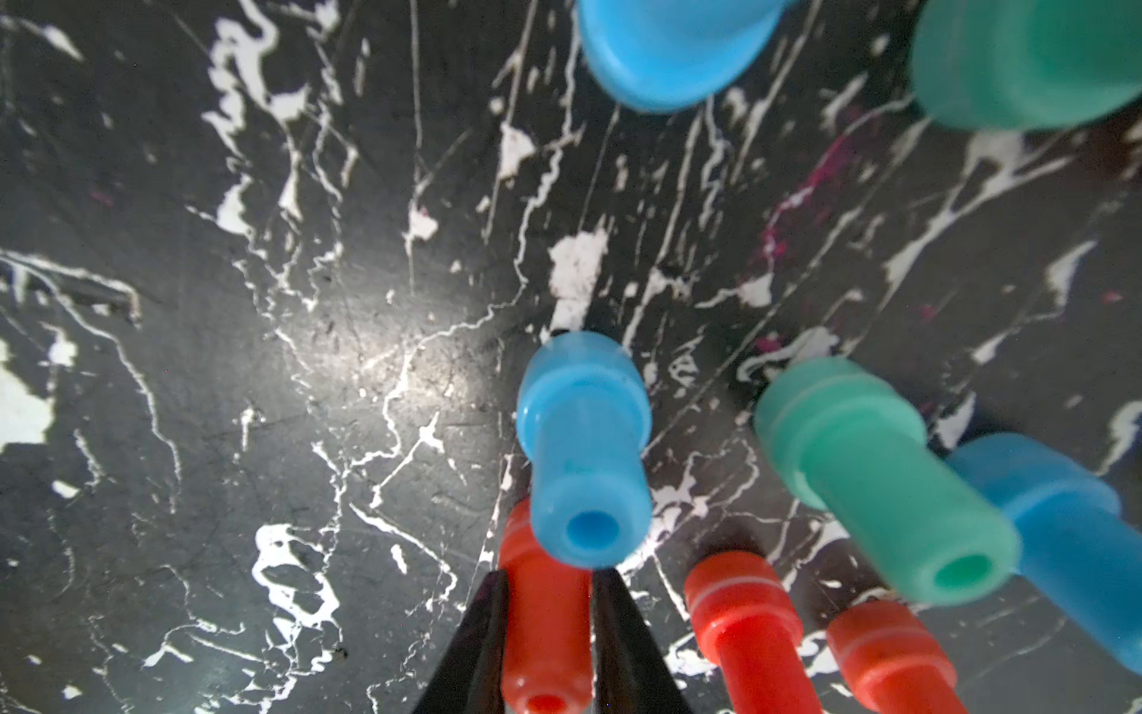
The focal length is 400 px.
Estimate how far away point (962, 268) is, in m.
0.077
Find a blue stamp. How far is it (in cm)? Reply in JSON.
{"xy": [584, 444], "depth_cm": 6.0}
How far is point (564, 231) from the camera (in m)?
0.076
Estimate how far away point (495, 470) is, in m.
0.101
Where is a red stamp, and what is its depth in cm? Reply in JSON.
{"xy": [543, 637], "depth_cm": 7.7}
